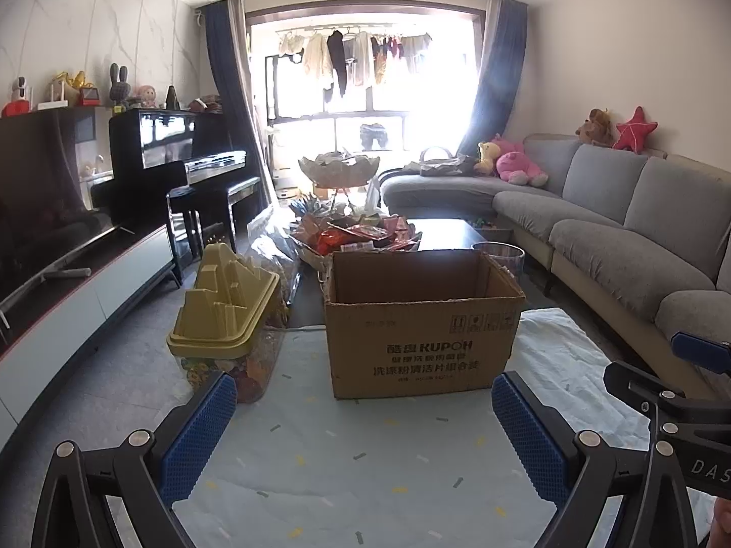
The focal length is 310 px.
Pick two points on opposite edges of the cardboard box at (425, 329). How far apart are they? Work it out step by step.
True size ≈ 20.4 cm
Edge pixels: (423, 251), (427, 394)
Apparent size = sqrt((427 - 423)^2 + (394 - 251)^2) = 143 px
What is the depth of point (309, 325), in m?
0.56
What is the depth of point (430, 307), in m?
0.32
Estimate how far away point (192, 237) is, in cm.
198.8
